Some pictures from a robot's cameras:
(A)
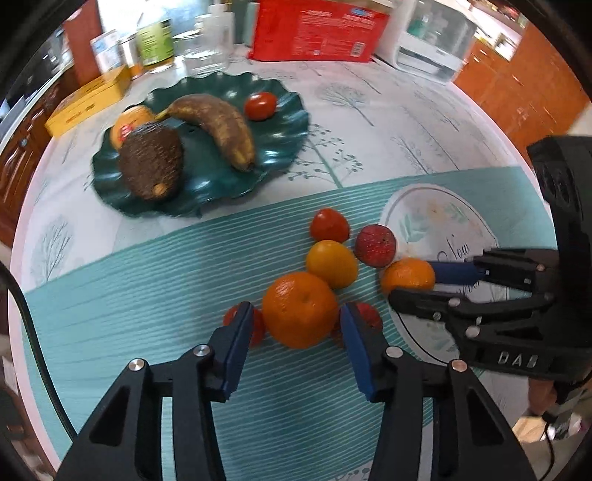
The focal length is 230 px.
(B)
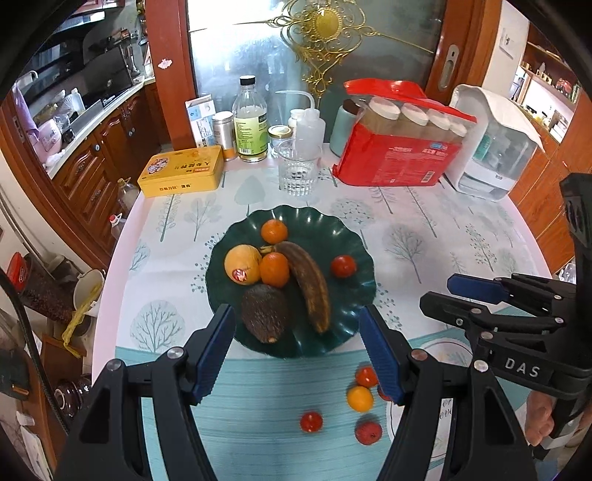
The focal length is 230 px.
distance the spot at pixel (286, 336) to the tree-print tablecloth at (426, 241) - 31.8 centimetres
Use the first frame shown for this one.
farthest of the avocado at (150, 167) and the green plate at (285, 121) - the green plate
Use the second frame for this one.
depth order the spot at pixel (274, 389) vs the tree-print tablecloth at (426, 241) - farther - the tree-print tablecloth at (426, 241)
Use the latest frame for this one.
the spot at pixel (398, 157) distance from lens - 38.3 centimetres
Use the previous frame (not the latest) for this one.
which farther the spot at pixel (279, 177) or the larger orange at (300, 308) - the spot at pixel (279, 177)
